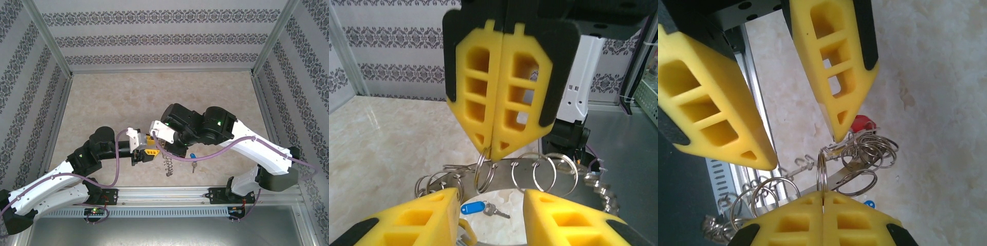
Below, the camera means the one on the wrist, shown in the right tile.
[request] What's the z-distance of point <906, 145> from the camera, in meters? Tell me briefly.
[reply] Relative to the camera, point <906, 145> sits at a depth of 0.400 m.
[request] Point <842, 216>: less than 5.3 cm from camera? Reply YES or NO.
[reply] NO
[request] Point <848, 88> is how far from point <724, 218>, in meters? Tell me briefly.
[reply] Measured in 3D, the distance from point <724, 218> to point <848, 88> is 0.392 m.
